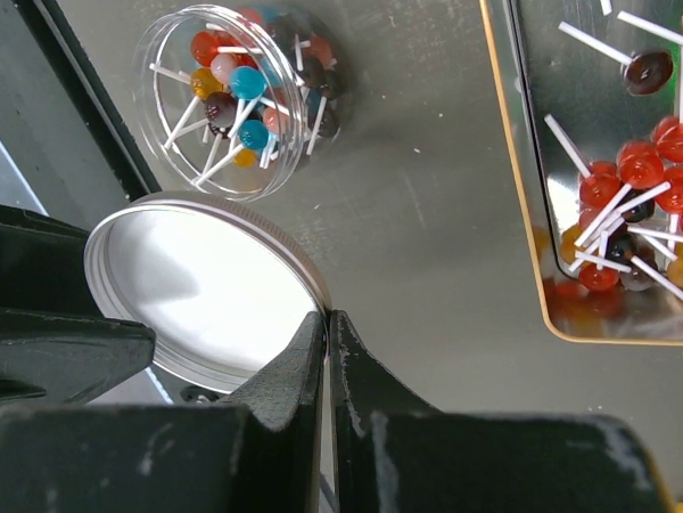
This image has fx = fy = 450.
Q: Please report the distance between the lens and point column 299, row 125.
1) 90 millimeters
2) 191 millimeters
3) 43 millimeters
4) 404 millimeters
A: 2)
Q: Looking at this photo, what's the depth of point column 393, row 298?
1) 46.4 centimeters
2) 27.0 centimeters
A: 2)
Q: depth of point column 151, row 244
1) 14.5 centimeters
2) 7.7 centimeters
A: 1)
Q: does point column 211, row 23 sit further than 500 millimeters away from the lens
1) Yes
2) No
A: 2)
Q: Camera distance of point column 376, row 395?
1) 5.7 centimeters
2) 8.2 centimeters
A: 2)
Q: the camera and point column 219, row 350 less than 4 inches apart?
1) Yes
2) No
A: 2)
